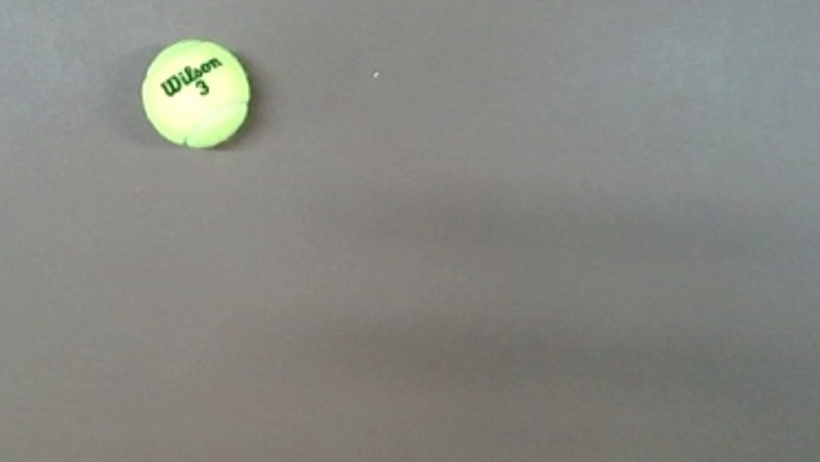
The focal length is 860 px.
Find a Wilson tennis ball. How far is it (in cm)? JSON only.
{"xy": [198, 84], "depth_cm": 52.9}
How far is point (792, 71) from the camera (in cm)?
59.7
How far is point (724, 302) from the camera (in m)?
0.626
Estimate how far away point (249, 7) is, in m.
0.581
